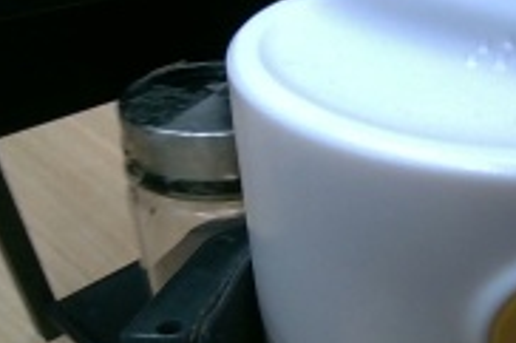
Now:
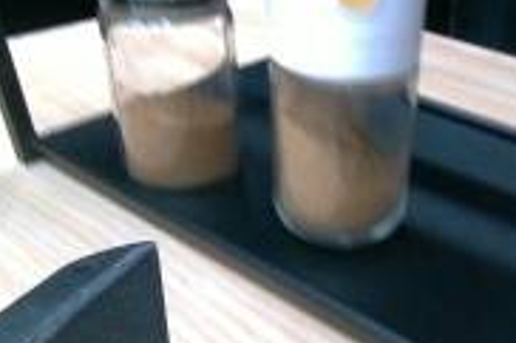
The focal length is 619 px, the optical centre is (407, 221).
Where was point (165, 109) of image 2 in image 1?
hidden
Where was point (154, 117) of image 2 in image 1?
hidden
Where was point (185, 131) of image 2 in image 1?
out of view
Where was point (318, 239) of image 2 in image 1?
out of view
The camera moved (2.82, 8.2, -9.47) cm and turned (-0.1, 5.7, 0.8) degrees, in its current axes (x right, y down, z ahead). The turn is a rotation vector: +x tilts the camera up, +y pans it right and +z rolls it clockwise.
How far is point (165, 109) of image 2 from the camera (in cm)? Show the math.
In image 1: hidden, so can't triangulate
Depth by eye ≈ 28.0 cm
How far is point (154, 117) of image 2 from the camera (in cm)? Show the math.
In image 1: hidden, so can't triangulate
Depth by eye ≈ 28.0 cm
